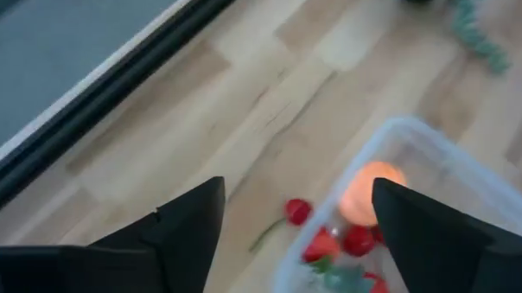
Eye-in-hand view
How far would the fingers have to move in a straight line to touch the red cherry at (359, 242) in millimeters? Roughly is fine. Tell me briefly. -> Distance is 176 mm.
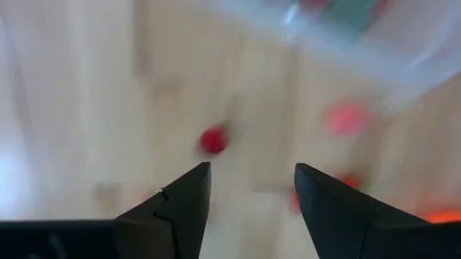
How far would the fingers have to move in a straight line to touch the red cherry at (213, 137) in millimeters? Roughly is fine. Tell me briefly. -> Distance is 104 mm.
